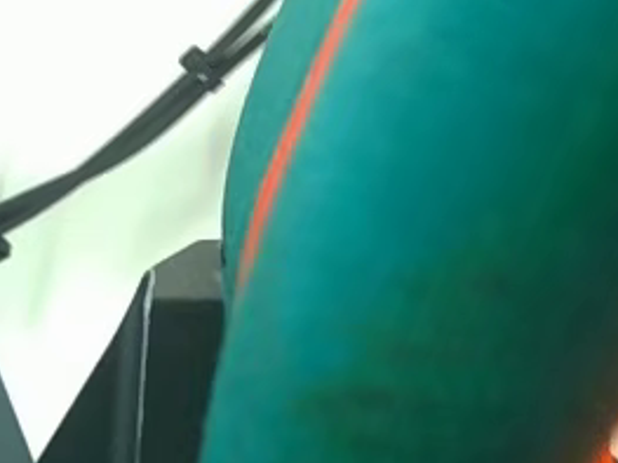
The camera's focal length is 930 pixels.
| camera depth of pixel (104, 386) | 7.3 centimetres |
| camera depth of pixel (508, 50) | 5.0 centimetres |
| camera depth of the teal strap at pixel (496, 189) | 5.1 centimetres |
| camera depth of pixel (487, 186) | 5.1 centimetres |
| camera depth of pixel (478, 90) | 5.1 centimetres |
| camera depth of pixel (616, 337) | 5.6 centimetres |
